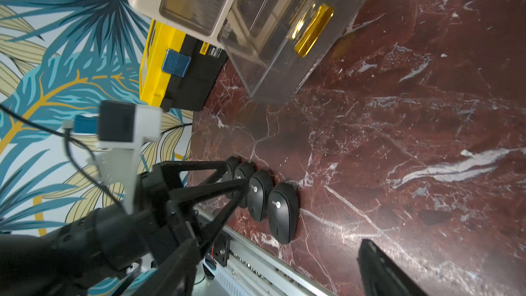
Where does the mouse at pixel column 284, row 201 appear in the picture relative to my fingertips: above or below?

The mouse at pixel column 284, row 201 appears above the fingertips in the picture.

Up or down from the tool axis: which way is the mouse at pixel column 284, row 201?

It's down.

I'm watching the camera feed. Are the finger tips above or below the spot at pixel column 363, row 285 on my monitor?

In the photo, the finger tips are above the spot at pixel column 363, row 285.

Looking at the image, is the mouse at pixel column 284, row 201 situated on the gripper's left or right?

Confirmed: right.

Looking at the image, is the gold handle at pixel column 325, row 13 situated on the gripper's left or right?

Confirmed: right.

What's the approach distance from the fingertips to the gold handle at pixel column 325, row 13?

The gold handle at pixel column 325, row 13 is 15 cm ahead.

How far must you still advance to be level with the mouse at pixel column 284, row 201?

19 cm along the approach axis.

